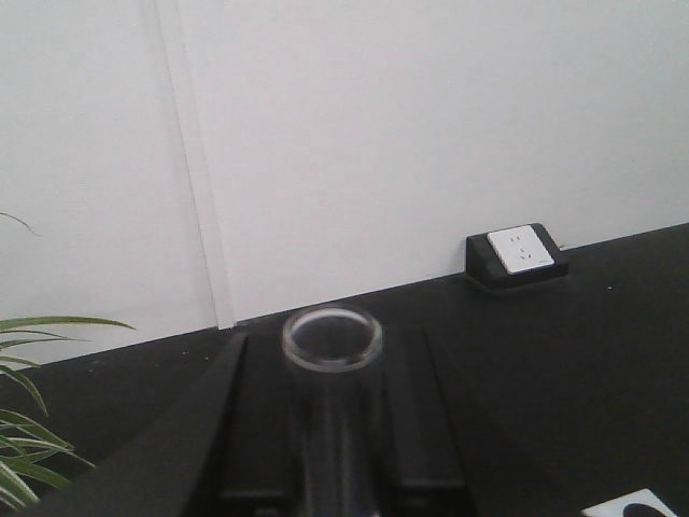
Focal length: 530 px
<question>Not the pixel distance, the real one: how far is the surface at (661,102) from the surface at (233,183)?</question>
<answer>Best guess: 78.0cm.</answer>
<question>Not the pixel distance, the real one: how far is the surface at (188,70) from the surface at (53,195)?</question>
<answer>Best guess: 24.9cm.</answer>
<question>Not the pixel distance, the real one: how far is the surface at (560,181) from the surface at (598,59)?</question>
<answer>Best guess: 21.1cm.</answer>
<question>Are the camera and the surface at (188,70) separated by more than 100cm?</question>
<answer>nope</answer>
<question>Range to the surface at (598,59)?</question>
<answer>I'd estimate 90.2cm.</answer>
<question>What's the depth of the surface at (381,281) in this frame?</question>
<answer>About 92.4cm from the camera.</answer>
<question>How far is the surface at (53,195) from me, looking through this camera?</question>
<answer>About 72.2cm from the camera.</answer>
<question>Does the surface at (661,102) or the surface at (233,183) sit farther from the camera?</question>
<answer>My answer is the surface at (661,102).</answer>
